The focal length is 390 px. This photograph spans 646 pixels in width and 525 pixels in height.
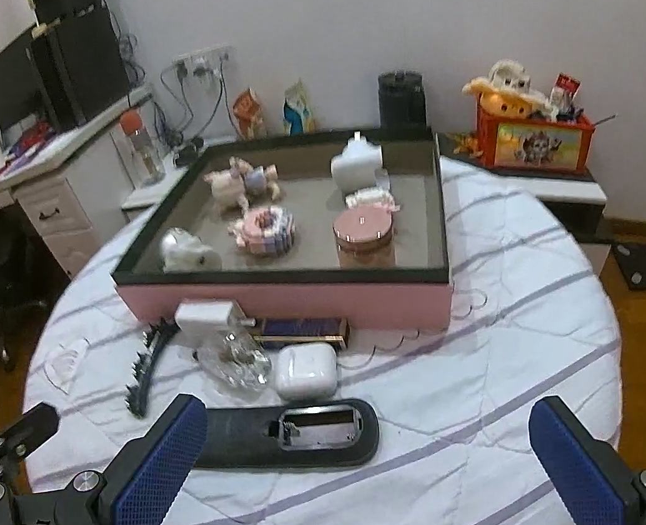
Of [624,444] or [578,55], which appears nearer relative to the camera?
[624,444]

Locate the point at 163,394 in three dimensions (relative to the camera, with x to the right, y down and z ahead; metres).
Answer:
(-0.126, 0.099, 0.268)

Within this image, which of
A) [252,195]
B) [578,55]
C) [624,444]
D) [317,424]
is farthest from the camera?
[578,55]

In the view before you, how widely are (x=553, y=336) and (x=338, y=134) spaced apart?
311mm

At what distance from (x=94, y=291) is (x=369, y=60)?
1.035 metres

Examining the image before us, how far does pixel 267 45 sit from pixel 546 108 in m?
0.859

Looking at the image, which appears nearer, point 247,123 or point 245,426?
point 245,426

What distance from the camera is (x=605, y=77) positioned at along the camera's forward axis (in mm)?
890

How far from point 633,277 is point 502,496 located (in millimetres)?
1354

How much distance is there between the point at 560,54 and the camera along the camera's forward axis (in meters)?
0.897

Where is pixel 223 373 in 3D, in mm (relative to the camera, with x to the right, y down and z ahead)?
(-73, 79, 264)

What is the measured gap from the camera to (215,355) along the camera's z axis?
0.880 feet

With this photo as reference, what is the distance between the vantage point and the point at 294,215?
401mm

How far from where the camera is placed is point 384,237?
0.908 ft

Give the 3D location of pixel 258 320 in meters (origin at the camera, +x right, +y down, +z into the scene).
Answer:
(-0.050, 0.044, 0.294)

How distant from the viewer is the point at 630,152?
102.3 centimetres

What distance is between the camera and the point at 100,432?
0.815ft

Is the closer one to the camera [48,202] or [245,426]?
[245,426]

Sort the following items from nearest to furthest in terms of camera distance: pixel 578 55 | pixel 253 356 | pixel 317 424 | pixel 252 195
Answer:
pixel 317 424 → pixel 253 356 → pixel 252 195 → pixel 578 55

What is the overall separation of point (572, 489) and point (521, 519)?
134 millimetres

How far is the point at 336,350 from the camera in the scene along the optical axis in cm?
27.2

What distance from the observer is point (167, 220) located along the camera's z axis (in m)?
0.383

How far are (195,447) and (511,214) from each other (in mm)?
347
